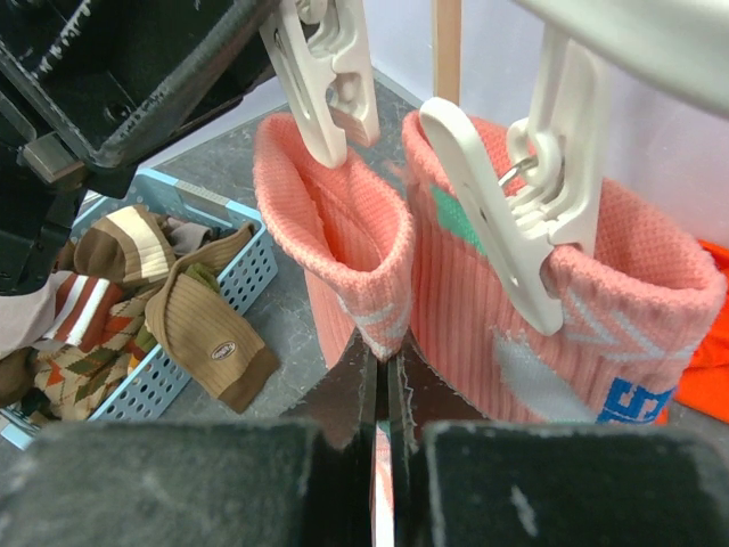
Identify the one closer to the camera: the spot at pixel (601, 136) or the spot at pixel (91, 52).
The spot at pixel (601, 136) is the nearer one.

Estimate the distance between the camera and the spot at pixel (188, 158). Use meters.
Somewhere near 0.744 metres.

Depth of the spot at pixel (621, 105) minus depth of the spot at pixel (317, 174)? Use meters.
The spot at pixel (621, 105) sits 0.357 metres further back.

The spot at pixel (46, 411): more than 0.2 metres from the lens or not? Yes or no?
yes

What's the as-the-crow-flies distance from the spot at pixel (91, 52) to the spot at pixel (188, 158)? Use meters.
The distance is about 0.670 metres.

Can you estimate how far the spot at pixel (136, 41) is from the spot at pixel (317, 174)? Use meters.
Around 0.050 metres, point to point.

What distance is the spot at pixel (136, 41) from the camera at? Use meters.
About 0.111 metres from the camera.

